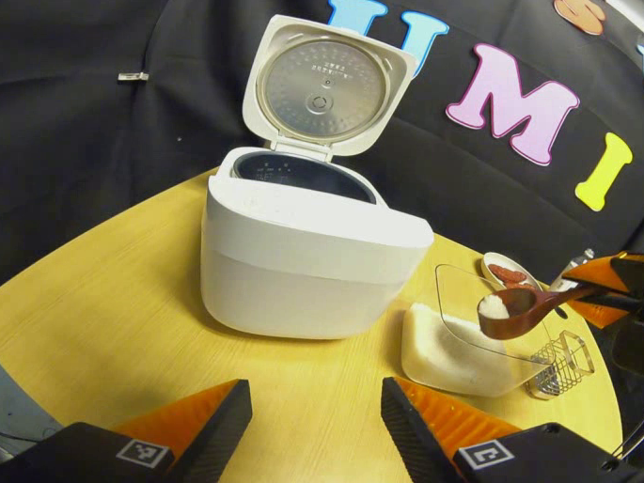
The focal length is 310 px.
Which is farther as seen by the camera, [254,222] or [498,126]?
[498,126]

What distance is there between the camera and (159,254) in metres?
0.397

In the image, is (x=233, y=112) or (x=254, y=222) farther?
(x=233, y=112)

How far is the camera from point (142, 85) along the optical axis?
677mm

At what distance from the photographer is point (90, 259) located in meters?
0.335

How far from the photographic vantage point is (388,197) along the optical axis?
819mm

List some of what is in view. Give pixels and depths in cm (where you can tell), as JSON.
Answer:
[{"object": "rice container", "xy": [452, 353], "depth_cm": 34.8}, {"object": "rice cooker", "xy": [302, 257], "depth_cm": 24.7}, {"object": "wire chopstick holder", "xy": [560, 365]}, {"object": "wooden spoon", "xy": [526, 308]}, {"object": "table", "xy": [104, 327], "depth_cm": 26.3}]

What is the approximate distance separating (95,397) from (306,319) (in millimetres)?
248

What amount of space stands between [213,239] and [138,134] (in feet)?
2.639

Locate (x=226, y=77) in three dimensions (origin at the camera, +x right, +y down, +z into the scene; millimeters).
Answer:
(-271, -540, 715)

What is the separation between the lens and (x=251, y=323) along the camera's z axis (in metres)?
0.303

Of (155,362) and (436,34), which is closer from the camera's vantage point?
(155,362)

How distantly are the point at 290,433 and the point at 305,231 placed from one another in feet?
0.739

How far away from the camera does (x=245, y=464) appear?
0.194m

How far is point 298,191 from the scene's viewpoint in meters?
0.266

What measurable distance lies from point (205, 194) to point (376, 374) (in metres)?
0.500

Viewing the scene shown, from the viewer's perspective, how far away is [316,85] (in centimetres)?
41.4

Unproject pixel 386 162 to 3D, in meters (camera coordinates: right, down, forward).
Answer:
(0.176, -0.244, 0.774)
